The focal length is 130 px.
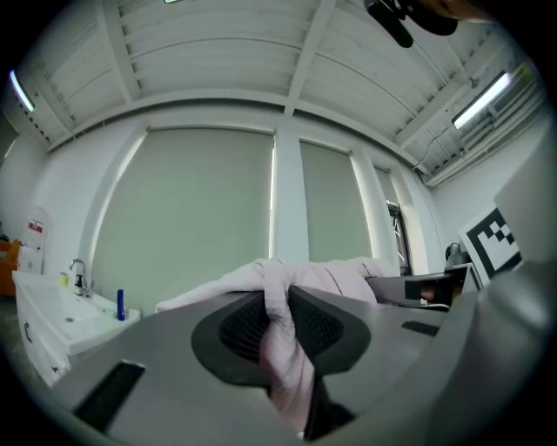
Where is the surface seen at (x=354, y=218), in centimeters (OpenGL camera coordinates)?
(76.4, 4.5, -118.8)

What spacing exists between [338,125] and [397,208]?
4.652 ft

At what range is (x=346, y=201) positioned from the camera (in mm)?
1231

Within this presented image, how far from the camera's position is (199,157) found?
104.5 centimetres

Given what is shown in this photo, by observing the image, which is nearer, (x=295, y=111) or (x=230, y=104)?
(x=230, y=104)

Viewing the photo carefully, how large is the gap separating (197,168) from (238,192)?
1.457ft

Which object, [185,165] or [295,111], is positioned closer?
[185,165]

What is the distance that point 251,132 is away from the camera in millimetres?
1277

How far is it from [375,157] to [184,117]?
8.139 ft

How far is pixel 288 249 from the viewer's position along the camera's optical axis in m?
0.798

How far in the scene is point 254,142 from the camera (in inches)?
48.69

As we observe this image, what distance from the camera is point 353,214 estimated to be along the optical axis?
3.936ft

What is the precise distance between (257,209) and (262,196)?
0.126m

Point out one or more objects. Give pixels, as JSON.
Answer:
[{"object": "cloth", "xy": [283, 334]}]

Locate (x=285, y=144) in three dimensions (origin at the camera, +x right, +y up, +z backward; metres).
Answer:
(0.080, 0.729, -1.109)

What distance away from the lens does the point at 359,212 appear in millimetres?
1229

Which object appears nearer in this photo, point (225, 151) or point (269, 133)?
point (225, 151)

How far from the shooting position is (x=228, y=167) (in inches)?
42.30
